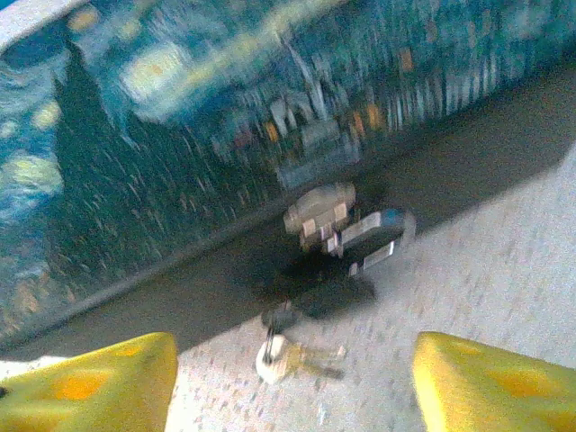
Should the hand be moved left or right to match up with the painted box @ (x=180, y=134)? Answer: For the painted box @ (x=180, y=134), it's left.
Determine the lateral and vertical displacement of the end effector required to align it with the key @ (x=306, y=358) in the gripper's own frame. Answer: That's 0.6 cm to the right and 5.7 cm down.
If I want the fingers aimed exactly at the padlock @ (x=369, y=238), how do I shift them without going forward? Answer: I'd say 2.7 cm to the right and 1.0 cm up.
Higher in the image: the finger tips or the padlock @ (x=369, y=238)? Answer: The padlock @ (x=369, y=238) is higher in the image.
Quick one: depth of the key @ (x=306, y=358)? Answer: Depth: 16.3 cm.
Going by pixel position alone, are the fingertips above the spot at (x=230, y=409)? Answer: Yes.
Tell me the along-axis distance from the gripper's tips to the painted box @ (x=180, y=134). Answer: Still 5.7 cm.
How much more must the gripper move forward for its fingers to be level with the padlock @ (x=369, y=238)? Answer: That'd be 4.2 cm.
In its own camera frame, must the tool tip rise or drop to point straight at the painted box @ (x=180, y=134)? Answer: Needs to go up.
